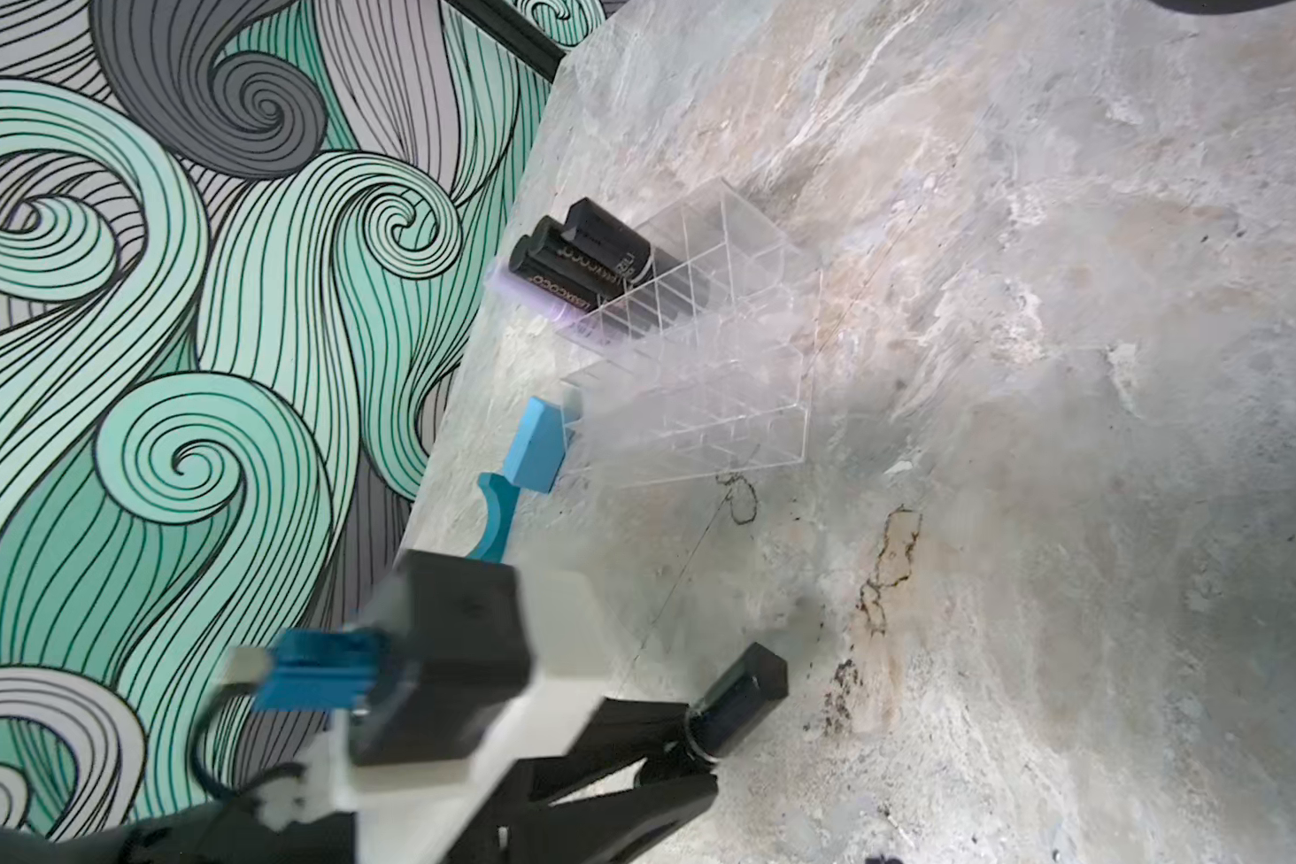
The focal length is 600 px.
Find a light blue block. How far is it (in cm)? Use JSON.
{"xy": [537, 447], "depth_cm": 40.0}
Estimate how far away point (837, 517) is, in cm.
23.3
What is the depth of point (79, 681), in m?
0.501
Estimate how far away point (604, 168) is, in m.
0.461
